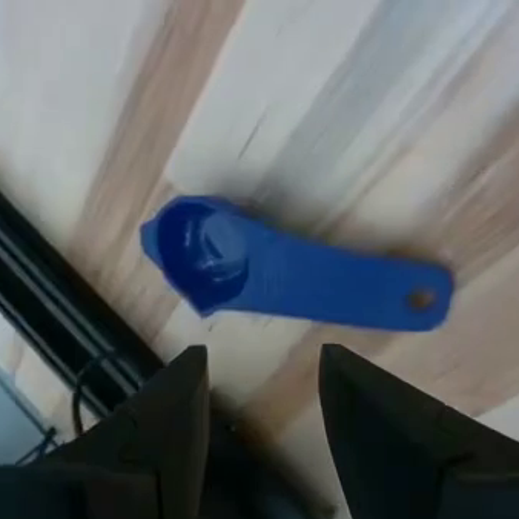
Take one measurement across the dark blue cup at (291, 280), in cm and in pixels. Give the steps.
Physical size: about 13.4 cm
Endpoints: (139, 235), (439, 325)
Apparent size = sqrt((439 - 139)^2 + (325 - 235)^2) = 313 px
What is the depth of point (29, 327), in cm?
34.4
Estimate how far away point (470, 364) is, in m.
0.192
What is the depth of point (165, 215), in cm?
22.2
